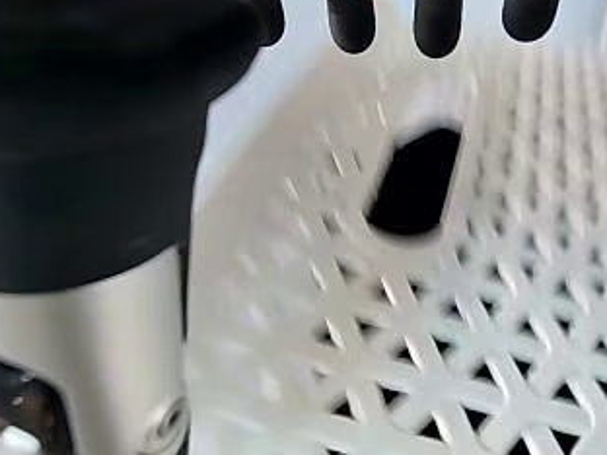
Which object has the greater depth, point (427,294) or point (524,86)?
Point (524,86) is deeper.
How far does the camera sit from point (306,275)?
It's 17.7 centimetres away.
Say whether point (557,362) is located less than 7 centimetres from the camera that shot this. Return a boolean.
False
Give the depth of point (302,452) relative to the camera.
14.0 centimetres or so.
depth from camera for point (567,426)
That's 14.5 centimetres.
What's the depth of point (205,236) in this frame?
Point (205,236) sits about 18.5 centimetres away.
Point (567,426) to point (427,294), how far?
Approximately 4.9 centimetres.
